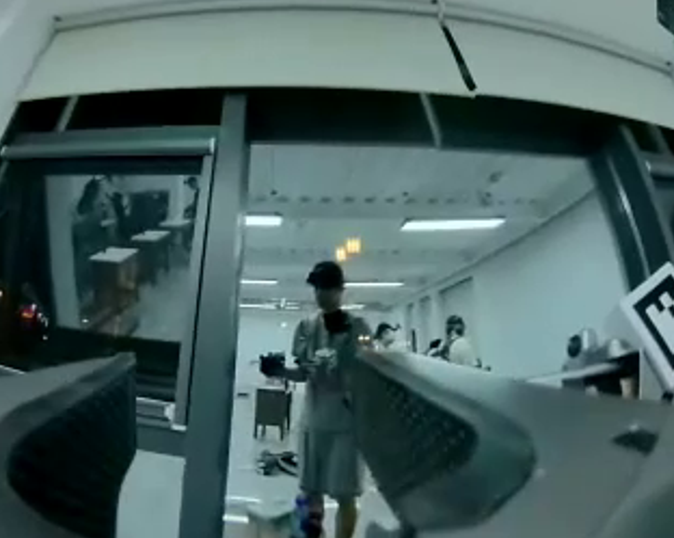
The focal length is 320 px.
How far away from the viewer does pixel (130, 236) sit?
79.9 centimeters.
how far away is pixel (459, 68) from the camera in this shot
114.7 centimeters.
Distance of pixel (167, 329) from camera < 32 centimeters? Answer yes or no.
No.
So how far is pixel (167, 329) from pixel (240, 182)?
44.6 centimeters.
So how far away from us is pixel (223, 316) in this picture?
73.1 centimeters.
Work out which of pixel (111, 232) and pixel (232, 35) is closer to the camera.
Pixel (111, 232).
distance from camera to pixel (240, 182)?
84.5 centimeters.
